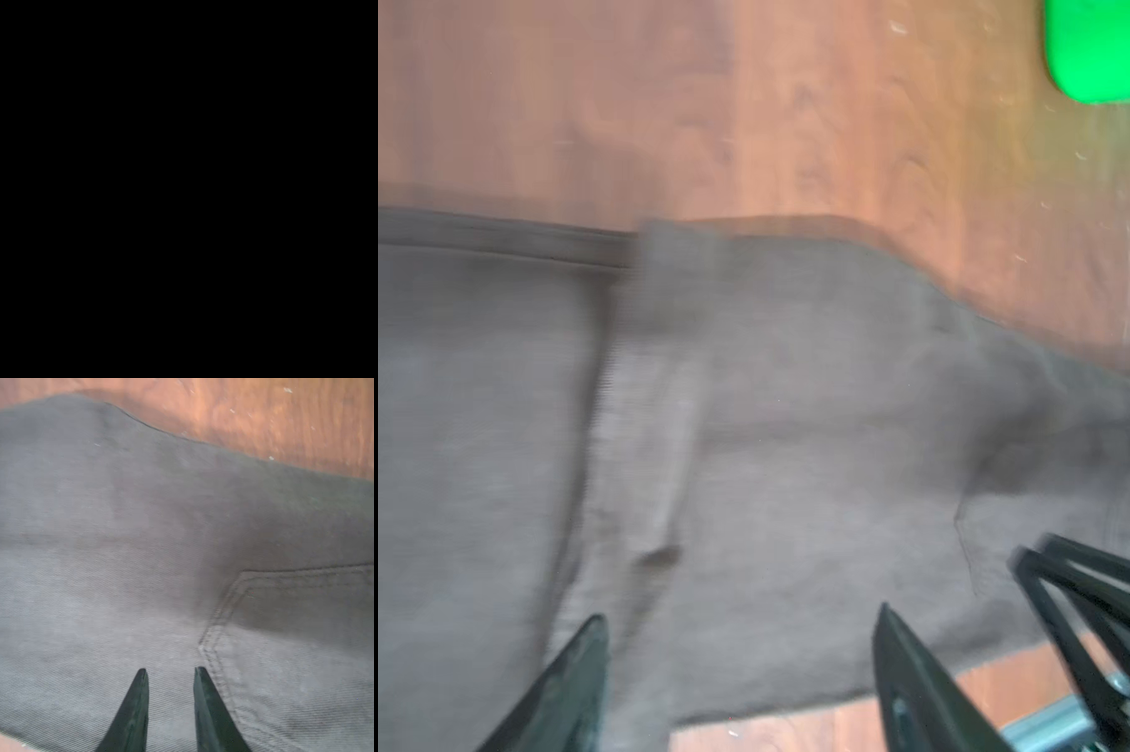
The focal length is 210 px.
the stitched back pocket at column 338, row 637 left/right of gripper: right
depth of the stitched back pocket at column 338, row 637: 139 mm
